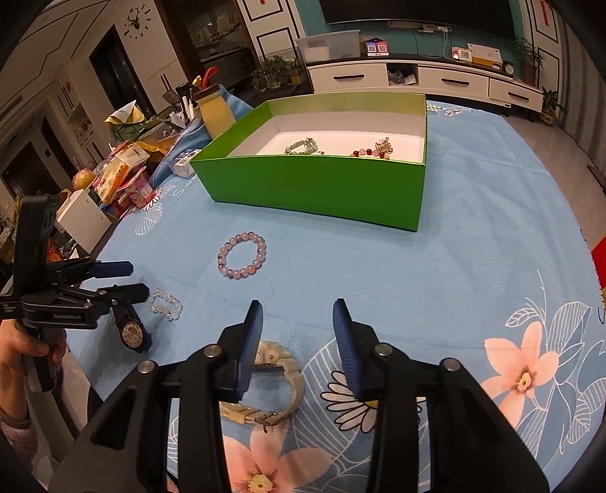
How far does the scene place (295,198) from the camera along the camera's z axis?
9.35 inches

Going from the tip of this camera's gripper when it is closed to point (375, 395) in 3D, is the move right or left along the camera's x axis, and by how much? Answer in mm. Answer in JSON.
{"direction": "right", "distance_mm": 24}

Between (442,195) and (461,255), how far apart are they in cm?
8.0

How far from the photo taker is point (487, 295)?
0.459 ft

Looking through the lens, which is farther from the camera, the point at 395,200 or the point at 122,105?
the point at 122,105

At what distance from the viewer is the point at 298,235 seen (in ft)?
0.764

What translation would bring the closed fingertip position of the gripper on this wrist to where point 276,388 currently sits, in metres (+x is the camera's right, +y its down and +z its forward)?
(-0.018, 0.066, 0.016)

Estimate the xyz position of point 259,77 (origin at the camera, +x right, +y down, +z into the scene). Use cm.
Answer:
(-34.4, -144.2, 158.5)

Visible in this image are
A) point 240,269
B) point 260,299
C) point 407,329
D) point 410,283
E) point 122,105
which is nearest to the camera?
point 407,329

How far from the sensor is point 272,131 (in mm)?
393

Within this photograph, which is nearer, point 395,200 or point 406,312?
point 406,312

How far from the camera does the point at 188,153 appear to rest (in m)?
0.411

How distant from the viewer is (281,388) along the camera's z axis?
14.5cm

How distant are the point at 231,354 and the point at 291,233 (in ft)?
0.556

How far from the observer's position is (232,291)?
21.1 centimetres

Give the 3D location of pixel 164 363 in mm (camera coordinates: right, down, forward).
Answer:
(-130, 112, 176)

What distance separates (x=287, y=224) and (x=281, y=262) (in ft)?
0.161

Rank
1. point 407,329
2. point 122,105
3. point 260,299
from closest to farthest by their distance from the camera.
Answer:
point 407,329, point 260,299, point 122,105

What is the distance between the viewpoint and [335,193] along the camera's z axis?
20.7 cm

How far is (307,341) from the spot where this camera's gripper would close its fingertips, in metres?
0.049

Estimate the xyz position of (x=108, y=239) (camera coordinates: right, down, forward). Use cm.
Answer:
(-41.1, -1.6, 37.7)

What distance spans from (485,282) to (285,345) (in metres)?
0.172

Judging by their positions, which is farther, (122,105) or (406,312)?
(122,105)

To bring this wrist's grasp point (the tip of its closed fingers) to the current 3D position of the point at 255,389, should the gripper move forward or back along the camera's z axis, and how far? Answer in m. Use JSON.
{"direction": "forward", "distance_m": 0.019}

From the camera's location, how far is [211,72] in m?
0.385

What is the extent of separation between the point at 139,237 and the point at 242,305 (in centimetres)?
26.3

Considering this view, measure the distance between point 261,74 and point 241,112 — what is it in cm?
152.4
